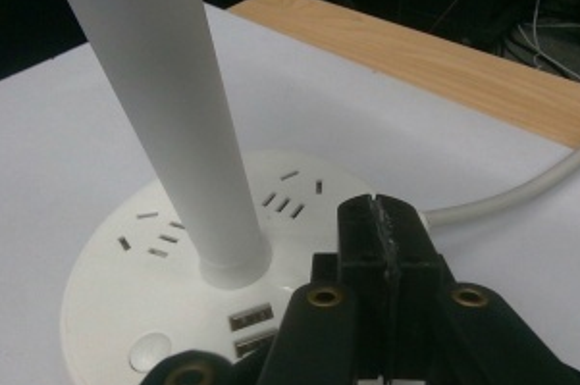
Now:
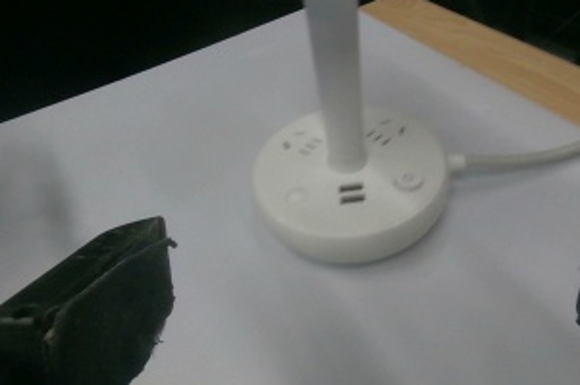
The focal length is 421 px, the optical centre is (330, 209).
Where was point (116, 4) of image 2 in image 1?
out of view
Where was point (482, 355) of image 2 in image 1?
out of view
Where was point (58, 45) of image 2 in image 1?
out of view
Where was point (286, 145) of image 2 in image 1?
[122, 243]
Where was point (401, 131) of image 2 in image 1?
[319, 187]
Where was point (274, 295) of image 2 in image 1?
out of view
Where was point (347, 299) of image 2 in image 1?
out of view
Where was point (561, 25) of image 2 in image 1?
[436, 21]
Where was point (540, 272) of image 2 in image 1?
out of view
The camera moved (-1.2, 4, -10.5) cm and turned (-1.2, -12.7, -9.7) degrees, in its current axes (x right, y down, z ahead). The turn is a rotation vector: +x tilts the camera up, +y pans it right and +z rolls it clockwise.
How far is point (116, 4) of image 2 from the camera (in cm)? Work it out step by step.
In image 1: out of view, so can't triangulate
Depth by eye: about 45.9 cm
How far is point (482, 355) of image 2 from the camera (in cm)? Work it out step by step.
In image 1: out of view, so can't triangulate
Depth by eye: about 19.5 cm
